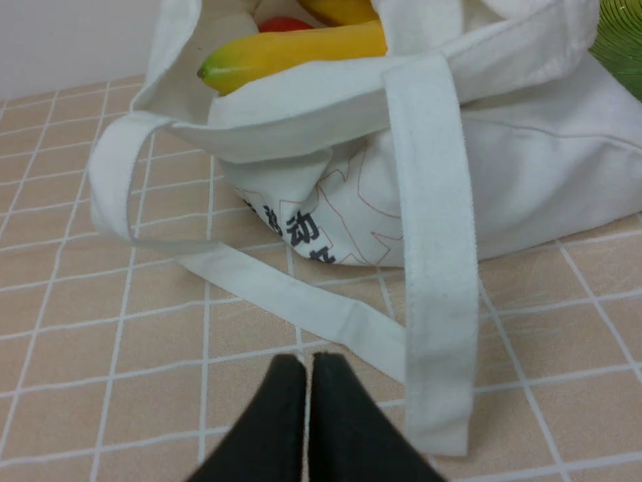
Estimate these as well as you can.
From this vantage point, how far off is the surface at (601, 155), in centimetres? That's 28.5 centimetres.
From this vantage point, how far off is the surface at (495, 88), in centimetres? That's 25.3 centimetres.
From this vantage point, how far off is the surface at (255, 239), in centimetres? That's 35.2 centimetres.
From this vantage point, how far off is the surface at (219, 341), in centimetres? That's 29.8 centimetres.
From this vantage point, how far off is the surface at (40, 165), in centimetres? That's 44.6 centimetres.
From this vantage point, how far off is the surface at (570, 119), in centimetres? That's 28.2 centimetres.
